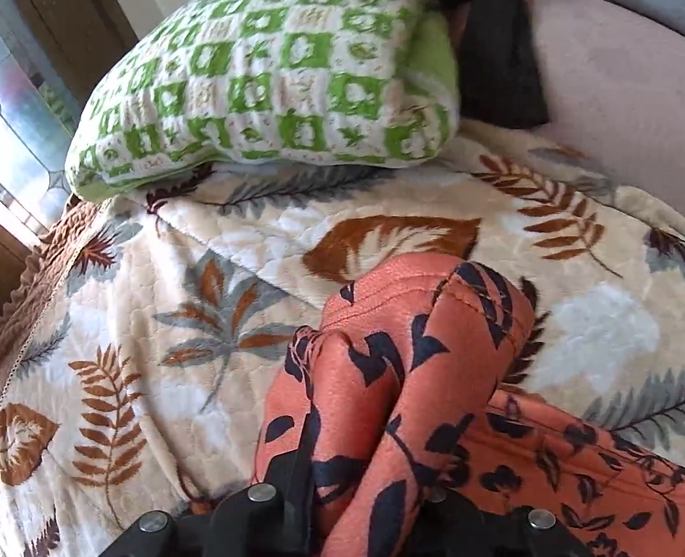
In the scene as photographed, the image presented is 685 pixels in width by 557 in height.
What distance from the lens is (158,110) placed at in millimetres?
313

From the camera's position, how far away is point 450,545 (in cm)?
5.7

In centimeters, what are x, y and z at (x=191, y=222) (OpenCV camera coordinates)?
(-15.7, -6.3, 35.1)

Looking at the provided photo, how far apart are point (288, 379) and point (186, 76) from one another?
0.319m

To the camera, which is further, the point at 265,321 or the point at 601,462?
the point at 265,321

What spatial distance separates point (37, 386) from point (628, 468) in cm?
58.8

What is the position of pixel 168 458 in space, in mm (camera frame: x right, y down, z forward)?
(-138, 135, 229)

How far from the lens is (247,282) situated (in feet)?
1.046

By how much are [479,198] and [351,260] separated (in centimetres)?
14.0

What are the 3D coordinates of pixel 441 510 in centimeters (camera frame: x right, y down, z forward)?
(2.4, 5.5, 7.1)

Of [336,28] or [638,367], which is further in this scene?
[336,28]

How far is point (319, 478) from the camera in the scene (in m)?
0.076

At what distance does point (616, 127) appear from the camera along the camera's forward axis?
10.19 inches

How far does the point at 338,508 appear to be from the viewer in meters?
0.071

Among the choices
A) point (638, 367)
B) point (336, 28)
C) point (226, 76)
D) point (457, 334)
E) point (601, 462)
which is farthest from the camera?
point (226, 76)

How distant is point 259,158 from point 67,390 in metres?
0.324

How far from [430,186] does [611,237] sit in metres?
0.189

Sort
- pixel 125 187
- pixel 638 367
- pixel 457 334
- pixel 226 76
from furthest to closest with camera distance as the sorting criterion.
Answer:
1. pixel 125 187
2. pixel 226 76
3. pixel 638 367
4. pixel 457 334

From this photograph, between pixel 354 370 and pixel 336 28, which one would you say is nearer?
pixel 354 370

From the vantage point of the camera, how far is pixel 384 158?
0.992 feet

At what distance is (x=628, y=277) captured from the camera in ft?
0.818

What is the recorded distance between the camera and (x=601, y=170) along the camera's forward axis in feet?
0.957

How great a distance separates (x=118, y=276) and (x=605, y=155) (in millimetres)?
552
